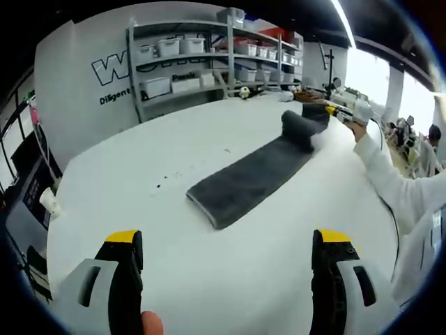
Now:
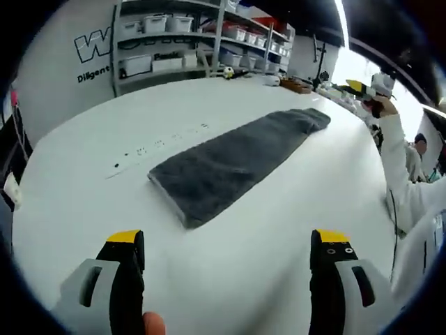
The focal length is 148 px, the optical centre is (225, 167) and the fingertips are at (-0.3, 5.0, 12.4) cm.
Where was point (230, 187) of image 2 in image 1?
[247, 200]
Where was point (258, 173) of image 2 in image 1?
[269, 188]
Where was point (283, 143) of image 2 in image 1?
[291, 162]
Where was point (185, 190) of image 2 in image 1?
[214, 203]
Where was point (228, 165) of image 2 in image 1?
[246, 183]
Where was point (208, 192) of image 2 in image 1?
[231, 204]
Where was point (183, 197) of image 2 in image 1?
[214, 208]
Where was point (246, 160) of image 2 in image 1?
[260, 178]
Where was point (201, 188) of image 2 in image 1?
[226, 201]
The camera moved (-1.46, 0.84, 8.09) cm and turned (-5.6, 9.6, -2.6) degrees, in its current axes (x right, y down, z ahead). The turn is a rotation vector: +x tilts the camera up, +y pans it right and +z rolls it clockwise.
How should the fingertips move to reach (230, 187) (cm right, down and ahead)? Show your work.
Same point in image 1: (247, 200)
Lens distortion: small
With the camera's turn undone = (247, 200) rotated by (5.6, -9.6, 2.6) degrees = (221, 185)
Shift in x = 221 - 230 = -9 px, too small to triangulate
Depth by eye: about 21.0 cm
Right of the camera = (x - centre x) * depth / focal length = (230 - 225) * 21.0 / 148 = 0.7 cm
Down from the camera = (y - centre y) * depth / focal length = (187 - 167) * 21.0 / 148 = 2.8 cm
From the fingertips = (right, down, depth) - fingertips = (0.7, 2.8, 21.0) - (-0.3, 5.0, 12.4) = (1.0, -2.2, 8.6) cm
Between the fingers? no
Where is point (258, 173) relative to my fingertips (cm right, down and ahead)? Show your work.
Same point in image 1: (269, 188)
Lens distortion: too large to triangulate
Depth by eye: about 24.5 cm
Right of the camera = (x - centre x) * depth / focal length = (258 - 225) * 24.5 / 148 = 5.5 cm
Down from the camera = (y - centre y) * depth / focal length = (173 - 167) * 24.5 / 148 = 1.0 cm
From the fingertips = (right, down, depth) - fingertips = (5.5, 1.0, 24.5) - (-0.3, 5.0, 12.4) = (5.8, -4.0, 12.1) cm
Between the fingers? no
